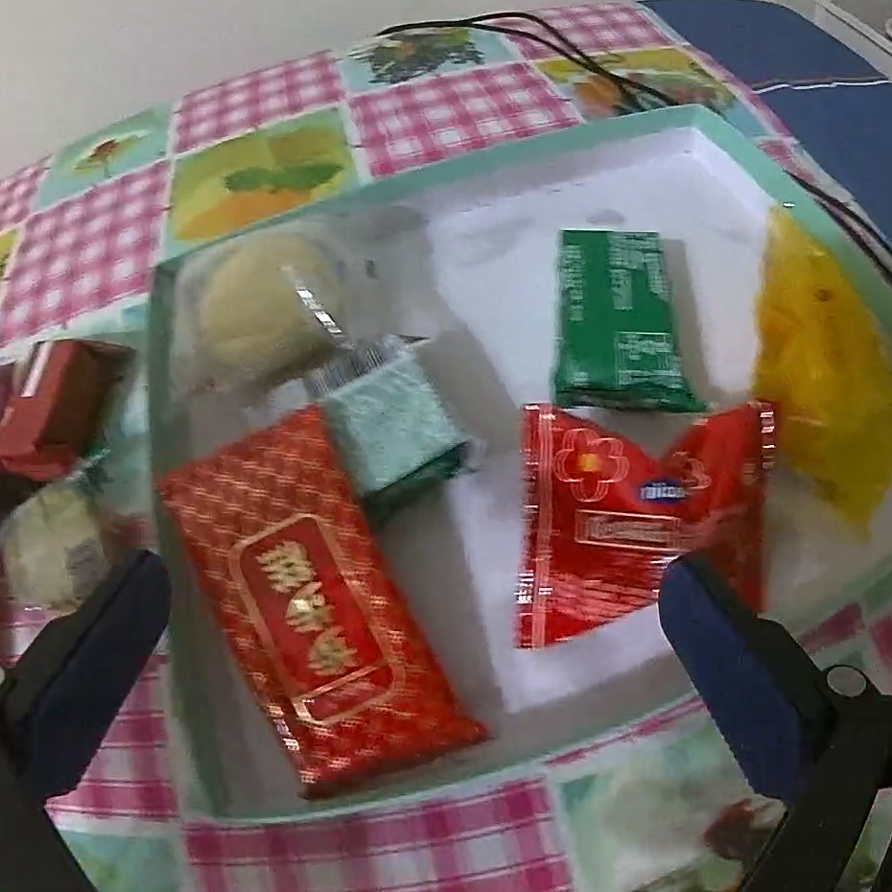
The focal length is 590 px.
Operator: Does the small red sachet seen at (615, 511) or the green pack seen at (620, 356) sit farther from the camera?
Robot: green pack
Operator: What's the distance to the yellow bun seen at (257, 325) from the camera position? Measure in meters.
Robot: 0.208
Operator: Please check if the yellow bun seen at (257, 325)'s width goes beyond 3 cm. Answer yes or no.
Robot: Yes
